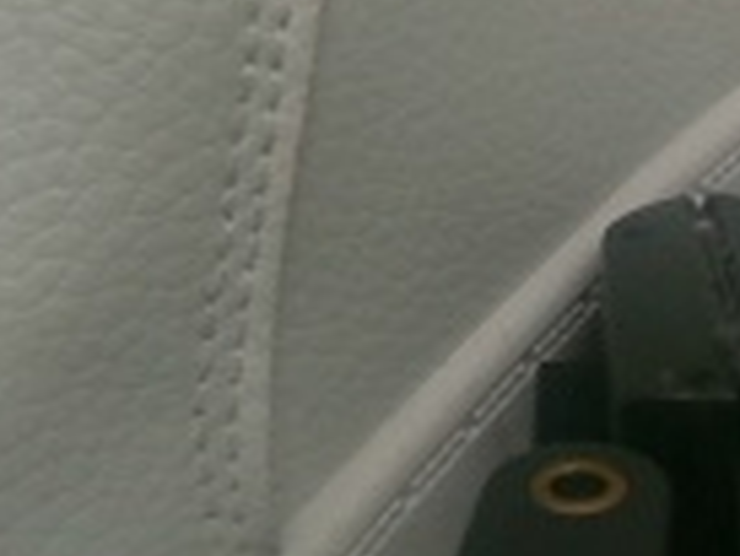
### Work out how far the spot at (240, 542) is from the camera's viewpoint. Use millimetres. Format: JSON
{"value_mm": 107}

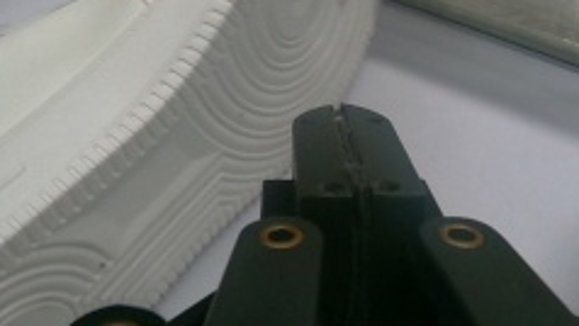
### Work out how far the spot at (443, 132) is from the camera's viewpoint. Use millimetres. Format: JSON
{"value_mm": 255}

